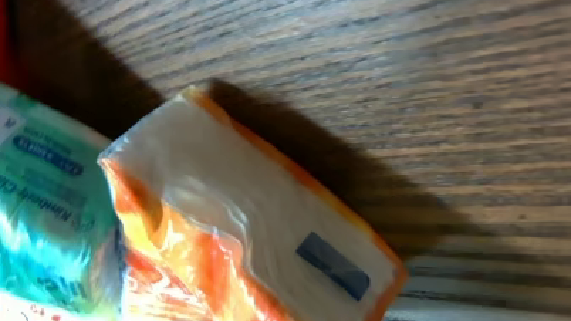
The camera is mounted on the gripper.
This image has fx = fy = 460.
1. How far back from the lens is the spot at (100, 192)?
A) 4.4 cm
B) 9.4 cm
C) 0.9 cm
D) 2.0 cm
B
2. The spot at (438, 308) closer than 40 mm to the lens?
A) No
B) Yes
A
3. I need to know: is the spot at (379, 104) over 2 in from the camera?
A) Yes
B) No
A
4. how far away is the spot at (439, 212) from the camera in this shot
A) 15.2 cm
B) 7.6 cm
B
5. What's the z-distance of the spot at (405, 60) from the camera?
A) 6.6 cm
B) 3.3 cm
A
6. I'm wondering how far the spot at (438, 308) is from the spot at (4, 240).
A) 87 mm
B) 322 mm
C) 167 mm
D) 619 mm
A
